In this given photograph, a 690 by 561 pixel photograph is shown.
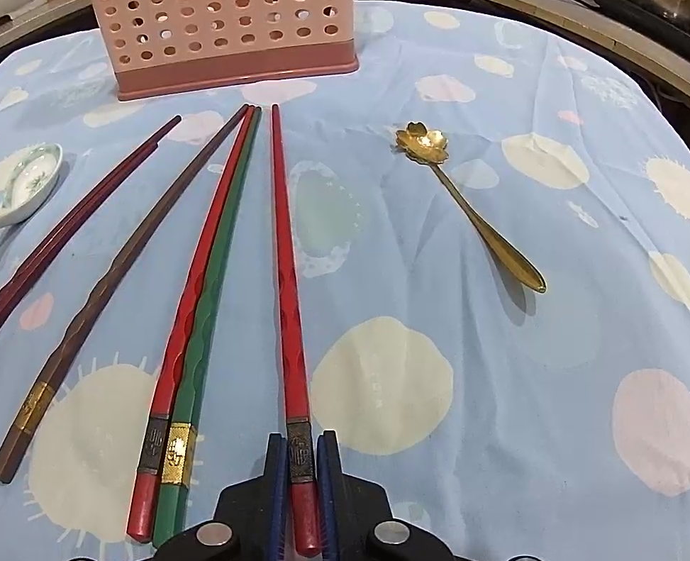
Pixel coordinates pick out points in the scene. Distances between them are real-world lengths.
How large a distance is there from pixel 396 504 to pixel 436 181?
14.4 cm

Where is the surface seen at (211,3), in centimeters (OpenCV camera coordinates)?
(-8.3, -19.0, 24.4)

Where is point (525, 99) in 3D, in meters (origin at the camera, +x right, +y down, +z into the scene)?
(0.127, -0.129, 0.271)

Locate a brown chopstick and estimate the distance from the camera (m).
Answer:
[104,287], 0.159 m

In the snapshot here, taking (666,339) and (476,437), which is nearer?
(476,437)

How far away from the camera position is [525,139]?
232mm

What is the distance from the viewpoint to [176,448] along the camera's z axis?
11.6 cm

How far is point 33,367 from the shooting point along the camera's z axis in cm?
13.6

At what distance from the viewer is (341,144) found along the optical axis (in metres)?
0.226

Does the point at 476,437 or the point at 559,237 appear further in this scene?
the point at 559,237

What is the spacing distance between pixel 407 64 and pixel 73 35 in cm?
41.4

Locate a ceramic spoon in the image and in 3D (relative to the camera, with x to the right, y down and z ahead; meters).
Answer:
(8, 198), at (-0.194, -0.056, 0.200)

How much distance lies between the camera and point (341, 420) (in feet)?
0.420

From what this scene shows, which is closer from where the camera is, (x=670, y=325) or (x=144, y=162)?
(x=670, y=325)

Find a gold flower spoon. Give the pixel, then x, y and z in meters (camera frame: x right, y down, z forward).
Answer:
(510, 257), at (0.064, -0.010, 0.162)

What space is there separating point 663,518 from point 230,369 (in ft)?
0.512

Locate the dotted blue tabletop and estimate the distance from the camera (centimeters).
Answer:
(550, 432), 12.5 centimeters

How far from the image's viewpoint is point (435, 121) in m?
0.243

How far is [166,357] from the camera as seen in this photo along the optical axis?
0.138m

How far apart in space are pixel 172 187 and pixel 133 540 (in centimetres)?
16.0

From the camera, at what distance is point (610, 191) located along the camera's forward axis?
0.204 m

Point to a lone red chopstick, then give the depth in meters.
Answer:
(284, 262), 0.166 meters
